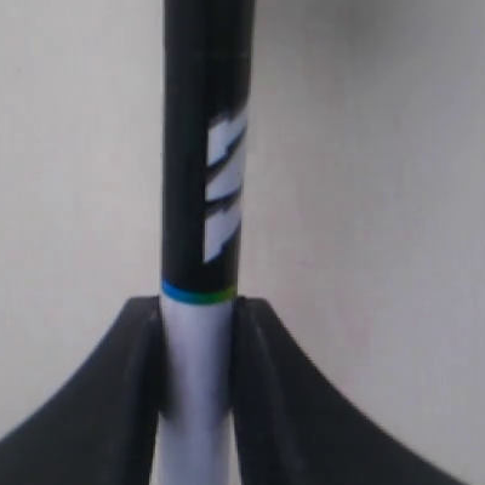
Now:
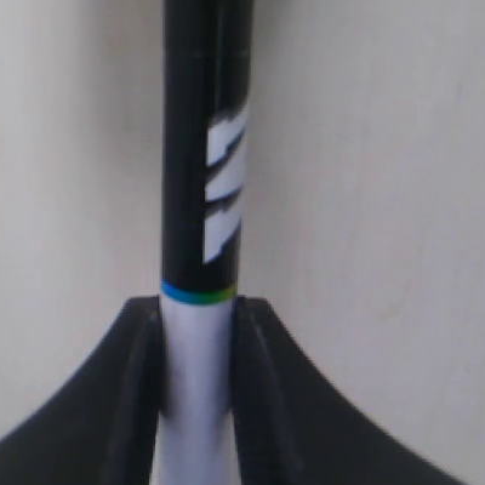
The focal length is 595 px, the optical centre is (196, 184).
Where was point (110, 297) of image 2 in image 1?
out of view
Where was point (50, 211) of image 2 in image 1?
out of view
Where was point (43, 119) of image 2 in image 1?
out of view
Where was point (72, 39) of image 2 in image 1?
out of view
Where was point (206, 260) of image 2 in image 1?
moved
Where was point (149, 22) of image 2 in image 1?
out of view
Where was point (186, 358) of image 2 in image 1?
moved
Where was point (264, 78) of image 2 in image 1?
out of view
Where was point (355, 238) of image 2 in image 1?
out of view
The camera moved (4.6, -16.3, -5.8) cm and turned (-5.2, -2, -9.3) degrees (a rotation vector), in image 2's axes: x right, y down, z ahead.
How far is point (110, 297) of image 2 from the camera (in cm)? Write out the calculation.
Match in image 1: out of view, so can't triangulate
Depth by eye ≈ 18.1 cm
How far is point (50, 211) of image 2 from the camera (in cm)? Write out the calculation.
Match in image 1: out of view, so can't triangulate
Depth by eye ≈ 18.3 cm
